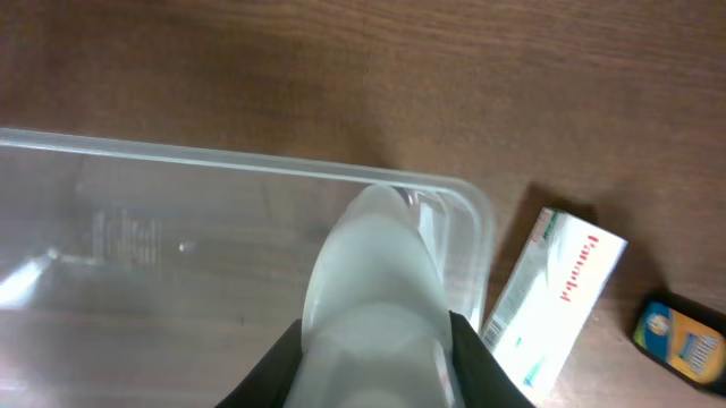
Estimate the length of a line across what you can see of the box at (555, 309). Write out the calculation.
Physical size: about 5.6 cm
Opposite edges: (507, 285), (583, 323)
Apparent size = sqrt((583 - 507)^2 + (323 - 285)^2) = 85 px
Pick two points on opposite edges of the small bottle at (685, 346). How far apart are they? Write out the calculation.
Physical size: about 5.1 cm
Opposite edges: (674, 373), (703, 304)
Apparent size = sqrt((703 - 674)^2 + (373 - 304)^2) = 75 px
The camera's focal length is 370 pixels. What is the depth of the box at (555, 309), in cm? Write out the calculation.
Distance = focal length * physical size / apparent size = 370 * 5.6 / 85 = 24.4 cm
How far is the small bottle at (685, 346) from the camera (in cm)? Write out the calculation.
Distance = focal length * physical size / apparent size = 370 * 5.1 / 75 = 25.2 cm
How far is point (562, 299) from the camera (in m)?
0.25
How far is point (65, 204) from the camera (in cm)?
24.0
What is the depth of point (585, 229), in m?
0.24
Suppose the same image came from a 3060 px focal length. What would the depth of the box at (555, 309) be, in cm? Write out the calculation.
Distance = focal length * physical size / apparent size = 3060 * 5.6 / 85 = 201.6 cm
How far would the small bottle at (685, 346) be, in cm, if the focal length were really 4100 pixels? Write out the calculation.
Distance = focal length * physical size / apparent size = 4100 * 5.1 / 75 = 278.8 cm
